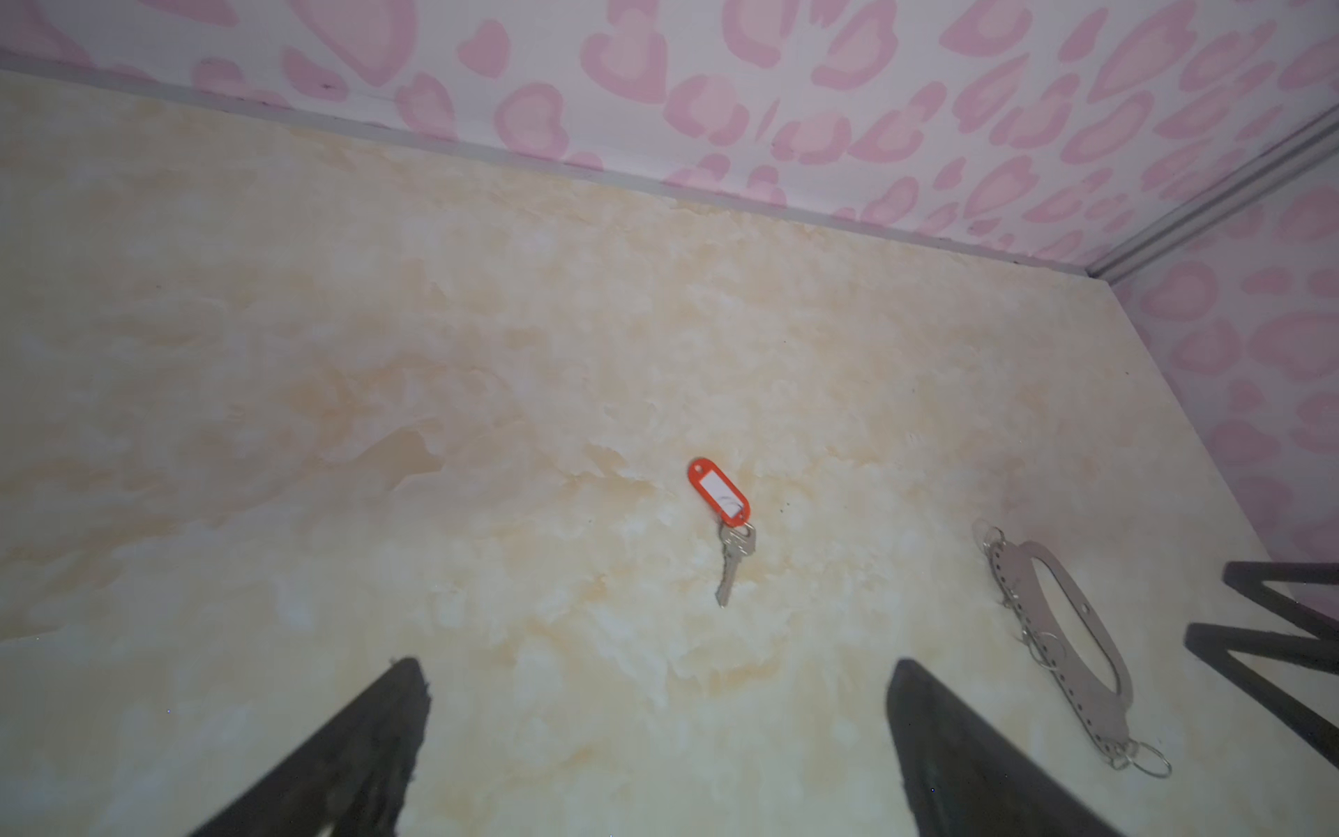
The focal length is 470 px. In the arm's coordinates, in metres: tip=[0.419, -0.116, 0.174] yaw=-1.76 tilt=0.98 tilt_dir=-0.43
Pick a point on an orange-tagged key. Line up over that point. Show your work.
Orange-tagged key: at (717, 492)
Spot straight below the gripper: (534, 683)
Gap right in the image ≈ 0.105 m
Gap up in the image ≈ 0.102 m
Image right, in the arm's axes = (cos(yaw), sin(yaw)) = (cos(-1.76), sin(-1.76)) = (-0.188, -0.982)
Image up, in the arm's axes = (-sin(yaw), cos(yaw)) = (0.982, -0.188)
Move = gap right · image right + gap up · image up = 0.105 · (-0.188, -0.982) + 0.102 · (0.982, -0.188) = (0.080, -0.122) m
Goal = tip + move = (0.419, -0.116) + (0.080, -0.122) = (0.499, -0.238) m
Length of the move = √(0.080² + (-0.122)²) = 0.146 m
Already lined up (within 0.02 m)? 0.146 ≥ 0.02, so no
